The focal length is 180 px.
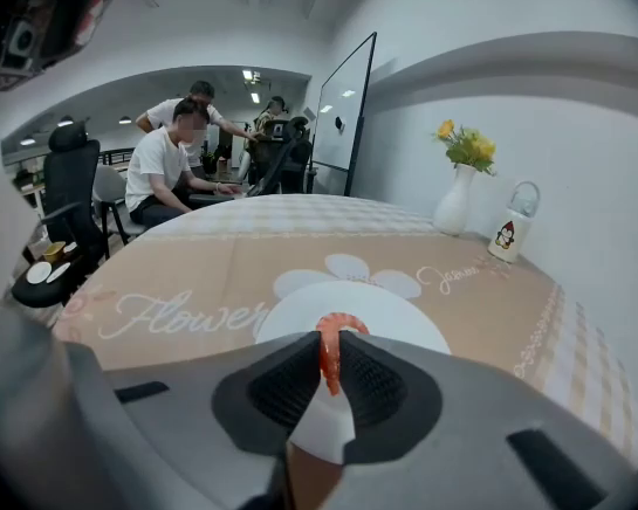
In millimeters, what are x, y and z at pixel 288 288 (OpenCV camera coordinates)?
(-32, 35, 183)

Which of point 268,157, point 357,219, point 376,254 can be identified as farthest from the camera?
point 268,157

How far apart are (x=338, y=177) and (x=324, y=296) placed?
6.045ft

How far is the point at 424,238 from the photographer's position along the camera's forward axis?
366 mm

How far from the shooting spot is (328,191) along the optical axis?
2.103 m

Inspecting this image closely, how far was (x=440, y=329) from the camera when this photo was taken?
5.84 inches

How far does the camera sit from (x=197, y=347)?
11.1cm

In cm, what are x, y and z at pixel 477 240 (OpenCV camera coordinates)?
(47.9, -4.1, 42.4)

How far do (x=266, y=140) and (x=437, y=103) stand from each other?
3.594 feet

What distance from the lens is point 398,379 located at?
61 millimetres

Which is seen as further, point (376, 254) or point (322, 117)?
point (322, 117)

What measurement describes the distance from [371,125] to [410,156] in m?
0.546

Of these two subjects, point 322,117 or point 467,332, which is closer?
point 467,332

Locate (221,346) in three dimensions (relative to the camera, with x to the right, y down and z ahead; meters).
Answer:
(-0.073, 0.069, 0.117)

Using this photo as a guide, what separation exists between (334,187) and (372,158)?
79.2 centimetres

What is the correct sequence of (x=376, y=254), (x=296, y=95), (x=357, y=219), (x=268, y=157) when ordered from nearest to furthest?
(x=376, y=254)
(x=357, y=219)
(x=268, y=157)
(x=296, y=95)

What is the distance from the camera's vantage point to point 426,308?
6.86 inches

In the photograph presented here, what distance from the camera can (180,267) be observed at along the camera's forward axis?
7.30 inches

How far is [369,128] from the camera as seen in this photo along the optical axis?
3.773ft

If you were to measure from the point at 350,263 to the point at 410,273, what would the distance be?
88 millimetres

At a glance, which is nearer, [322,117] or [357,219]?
[357,219]

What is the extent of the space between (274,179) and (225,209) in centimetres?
62.1

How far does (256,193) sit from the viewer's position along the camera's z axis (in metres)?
1.050
